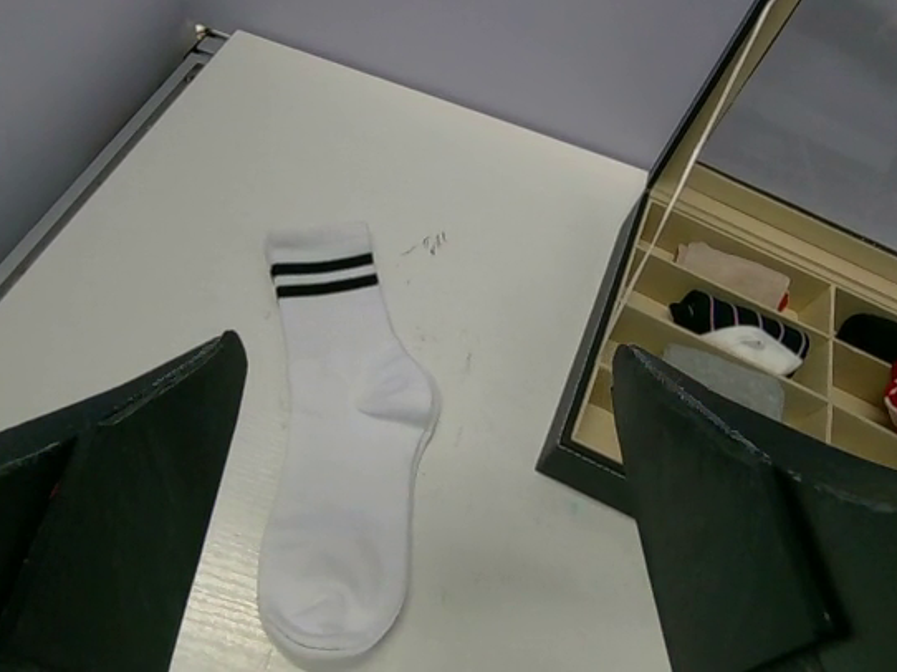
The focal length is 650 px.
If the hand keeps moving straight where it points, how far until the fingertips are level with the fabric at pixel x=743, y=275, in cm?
Looks like 24.3 cm.
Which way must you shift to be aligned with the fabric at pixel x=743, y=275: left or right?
Pretty sure it's right.
